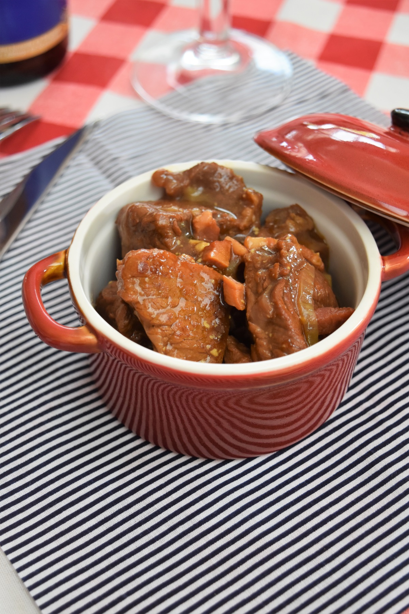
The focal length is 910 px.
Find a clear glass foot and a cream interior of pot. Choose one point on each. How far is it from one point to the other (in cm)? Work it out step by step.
Clear glass foot: at (213, 76), depth ≈ 43.5 cm
Cream interior of pot: at (274, 194), depth ≈ 31.0 cm
Gap across the image ≈ 7.5 cm
Depth gap = 43.5 - 31.0 = 12.5 cm
Straight-line distance = √(gap across the image² + depth gap²) = √(7.5² + 12.5²) = 14.6 cm
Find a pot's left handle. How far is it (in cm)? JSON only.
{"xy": [42, 316], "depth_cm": 26.7}
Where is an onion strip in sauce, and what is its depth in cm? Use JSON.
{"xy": [307, 304], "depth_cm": 26.8}
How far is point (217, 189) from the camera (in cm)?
30.2
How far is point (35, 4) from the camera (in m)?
0.401
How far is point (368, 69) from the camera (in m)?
0.443
